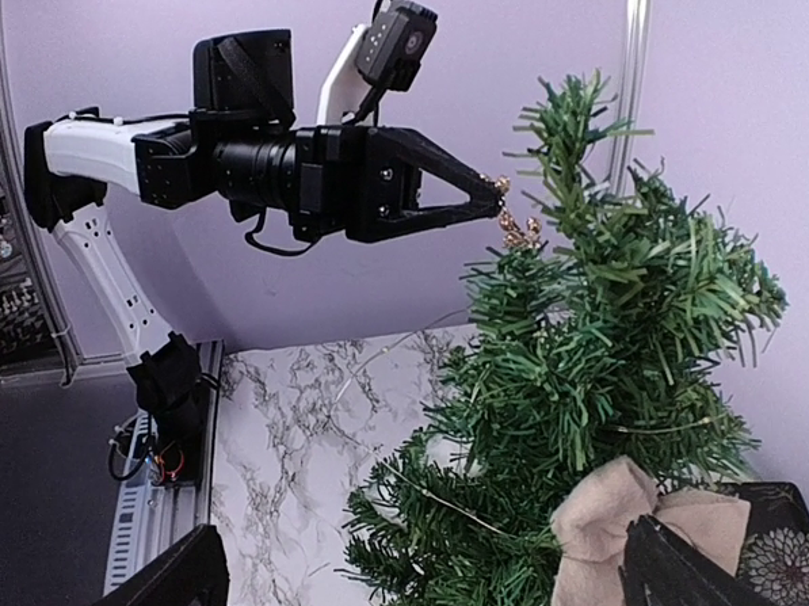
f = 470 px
Check whether the end effector's approach axis comes within 1 in of the tree at (606, 330). Answer yes or no.

No

how far till the fingertips are even with the tree at (606, 330)
(in inches) Tell me briefly.

2.5 in in the pointing direction.

